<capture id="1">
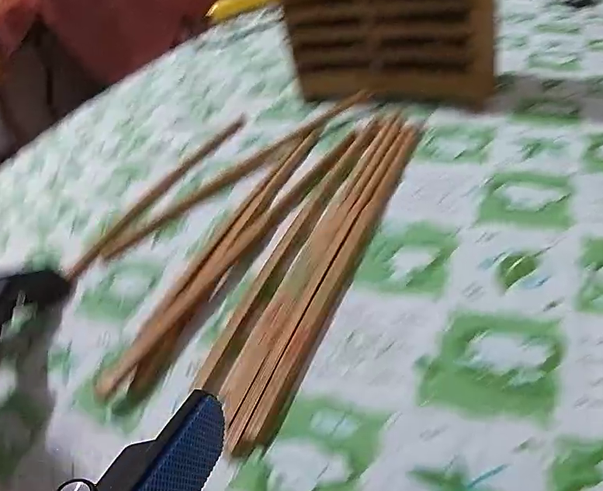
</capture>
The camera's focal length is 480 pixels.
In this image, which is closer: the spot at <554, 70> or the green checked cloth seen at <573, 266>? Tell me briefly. The closer one is the green checked cloth seen at <573, 266>.
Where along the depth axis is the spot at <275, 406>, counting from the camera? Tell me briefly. That's 6.3 inches.
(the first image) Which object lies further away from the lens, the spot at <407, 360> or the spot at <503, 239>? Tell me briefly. I think the spot at <503, 239>.
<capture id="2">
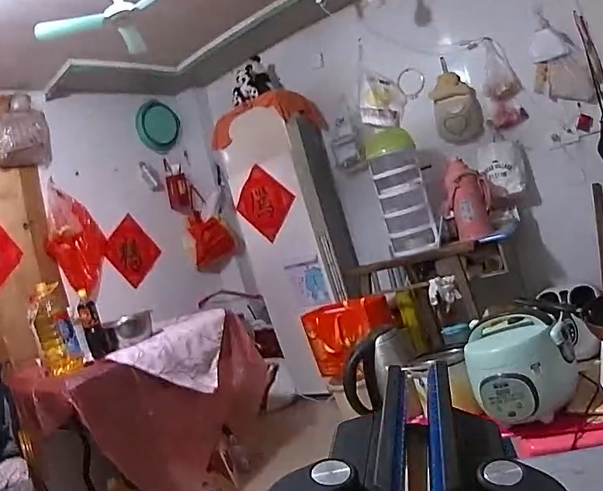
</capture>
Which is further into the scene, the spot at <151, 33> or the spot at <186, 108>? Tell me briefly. The spot at <186, 108> is the farther one.
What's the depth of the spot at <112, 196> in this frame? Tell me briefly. Estimated at 108.4 inches.
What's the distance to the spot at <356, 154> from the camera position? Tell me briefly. Looks like 104.6 inches.
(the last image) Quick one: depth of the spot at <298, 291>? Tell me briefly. 105.9 inches from the camera.
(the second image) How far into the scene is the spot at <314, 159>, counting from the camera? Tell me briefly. About 105.7 inches.
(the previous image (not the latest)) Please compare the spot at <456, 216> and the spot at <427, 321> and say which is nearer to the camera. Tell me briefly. The closer one is the spot at <427, 321>.
